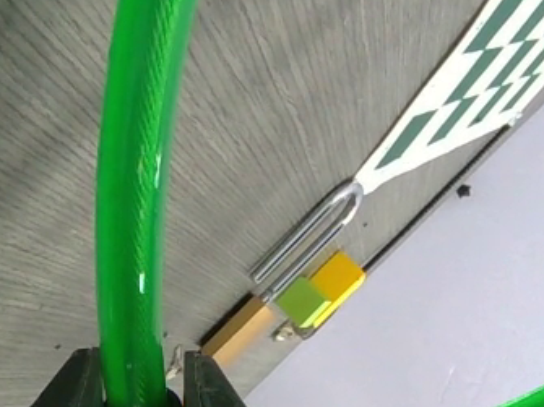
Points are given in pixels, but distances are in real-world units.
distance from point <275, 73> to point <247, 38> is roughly 3.1 cm
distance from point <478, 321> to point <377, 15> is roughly 57.7 cm
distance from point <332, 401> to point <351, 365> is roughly 4.4 cm
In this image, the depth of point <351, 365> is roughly 77.6 cm.
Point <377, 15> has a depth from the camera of 25.5 cm.
